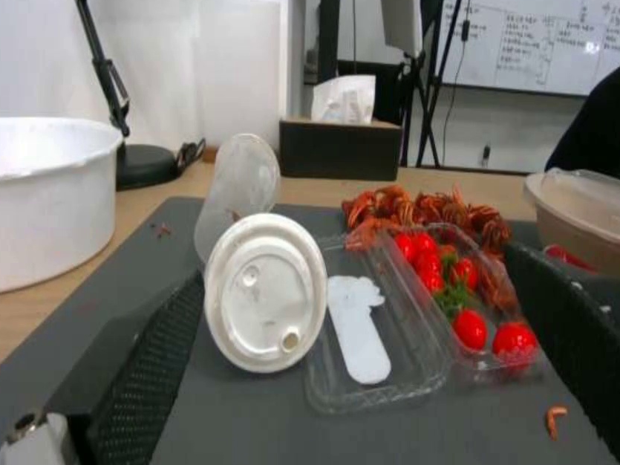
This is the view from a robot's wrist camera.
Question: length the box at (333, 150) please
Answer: I'd put the box at (333, 150) at 22.3 cm.

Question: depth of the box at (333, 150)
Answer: 66.6 cm, roughly.

